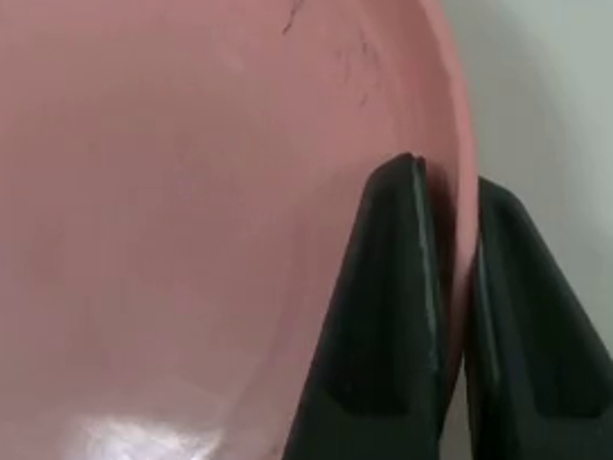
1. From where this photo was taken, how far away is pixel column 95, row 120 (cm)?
17.3 centimeters
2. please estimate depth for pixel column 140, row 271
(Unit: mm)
163 millimeters
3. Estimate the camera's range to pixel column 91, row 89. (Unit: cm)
17.4 centimeters
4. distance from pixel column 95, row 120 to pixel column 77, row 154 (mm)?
9 millimeters
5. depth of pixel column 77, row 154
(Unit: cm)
17.2 centimeters
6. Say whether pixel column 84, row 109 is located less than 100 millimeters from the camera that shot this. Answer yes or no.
no
